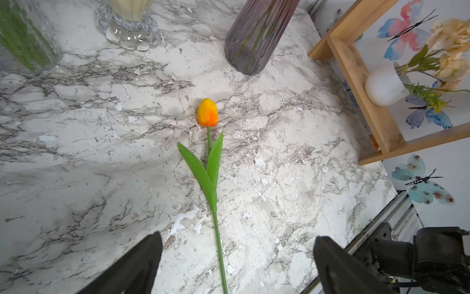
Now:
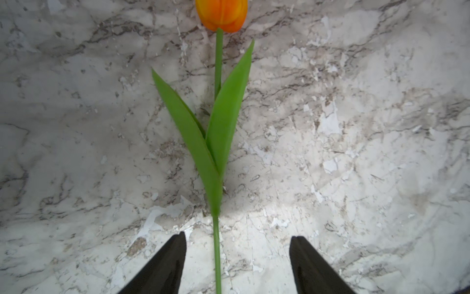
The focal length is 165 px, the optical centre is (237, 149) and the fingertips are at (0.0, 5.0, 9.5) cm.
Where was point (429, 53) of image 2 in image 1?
[290, 130]
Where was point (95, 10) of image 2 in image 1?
[150, 120]
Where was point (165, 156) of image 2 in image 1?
[184, 184]
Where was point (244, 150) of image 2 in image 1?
[223, 177]
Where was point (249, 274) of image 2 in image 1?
[237, 251]
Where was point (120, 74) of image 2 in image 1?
[161, 146]
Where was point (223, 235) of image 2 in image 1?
[219, 227]
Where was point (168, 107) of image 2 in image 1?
[186, 159]
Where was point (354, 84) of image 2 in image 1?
[265, 143]
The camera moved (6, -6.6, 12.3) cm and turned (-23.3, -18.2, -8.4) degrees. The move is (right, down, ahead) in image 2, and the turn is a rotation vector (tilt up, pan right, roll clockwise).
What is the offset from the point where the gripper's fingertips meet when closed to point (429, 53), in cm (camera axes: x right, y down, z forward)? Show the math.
Same point in image 1: (290, 130)
Lens distortion: small
With the camera's turn undone = (290, 130) rotated by (23.3, 18.2, 8.4) degrees = (381, 58)
Disparity in x = 381 - 429 = -48 px
Pixels from centre = 381 - 237 = 144 px
Depth = (focal length × move right - pixels from centre × move ahead) / disparity = (165 × 6 - 144 × 12.3) / (-48) = (990 - 1771.2) / (-48) = -781.2 / (-48) = 16.3 cm
Right of the camera ≈ 19.1 cm
Down from the camera ≈ -9.1 cm
From the fingertips = (right, down, depth) - fingertips = (19.1, -9.1, 16.3) - (0.0, 5.0, 9.5) = (19.1, -14.1, 6.8) cm
Between the fingers? no
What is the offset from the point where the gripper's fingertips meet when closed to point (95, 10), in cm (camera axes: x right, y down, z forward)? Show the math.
Same point in image 1: (150, 120)
Lens distortion: small
With the camera's turn undone = (150, 120) rotated by (23.3, 18.2, 8.4) degrees = (211, 38)
Disparity in x = 211 - 95 = 116 px
Pixels from centre = 211 - 237 = -26 px
Depth = (focal length × move right - pixels from centre × move ahead) / disparity = (165 × 6 - (-26) × 12.3) / 116 = (990 - (-319.8)) / 116 = 1309.8 / 116 = 11.3 cm
Right of the camera ≈ -9.7 cm
Down from the camera ≈ -8.9 cm
From the fingertips = (right, down, depth) - fingertips = (-9.7, -8.9, 11.3) - (0.0, 5.0, 9.5) = (-9.7, -13.9, 1.8) cm
Between the fingers? no
